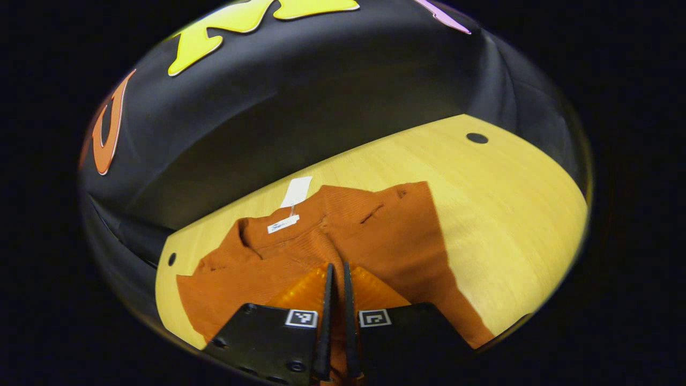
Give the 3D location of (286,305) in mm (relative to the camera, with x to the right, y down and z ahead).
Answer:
(-32, 71, 77)

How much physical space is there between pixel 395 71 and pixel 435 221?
11.62 inches

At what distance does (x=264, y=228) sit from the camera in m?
0.230

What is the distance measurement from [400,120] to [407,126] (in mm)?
27

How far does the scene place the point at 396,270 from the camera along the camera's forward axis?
0.444 feet

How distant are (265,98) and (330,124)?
12.8 cm

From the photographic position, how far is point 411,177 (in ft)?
0.761

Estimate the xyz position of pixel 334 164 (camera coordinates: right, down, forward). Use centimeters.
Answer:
(-1.6, -7.2, 31.8)

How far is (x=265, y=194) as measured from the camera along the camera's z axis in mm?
316

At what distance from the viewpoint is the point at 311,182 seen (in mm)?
297

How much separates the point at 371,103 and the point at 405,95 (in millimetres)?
79

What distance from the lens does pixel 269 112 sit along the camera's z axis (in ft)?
0.768

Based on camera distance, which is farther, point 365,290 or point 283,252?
point 283,252

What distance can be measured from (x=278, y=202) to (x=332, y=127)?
0.179m

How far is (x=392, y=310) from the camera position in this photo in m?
0.064

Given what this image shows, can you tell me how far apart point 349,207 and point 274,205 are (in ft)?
0.477

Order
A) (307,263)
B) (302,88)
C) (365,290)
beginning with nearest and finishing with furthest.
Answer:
1. (365,290)
2. (307,263)
3. (302,88)

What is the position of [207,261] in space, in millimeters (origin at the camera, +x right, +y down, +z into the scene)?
(-218, 118, 194)

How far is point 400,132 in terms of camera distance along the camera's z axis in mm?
338

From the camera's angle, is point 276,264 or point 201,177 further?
point 201,177

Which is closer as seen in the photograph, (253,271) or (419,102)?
(253,271)

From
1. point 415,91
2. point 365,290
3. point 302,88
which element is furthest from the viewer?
point 415,91

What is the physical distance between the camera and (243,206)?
1.027ft
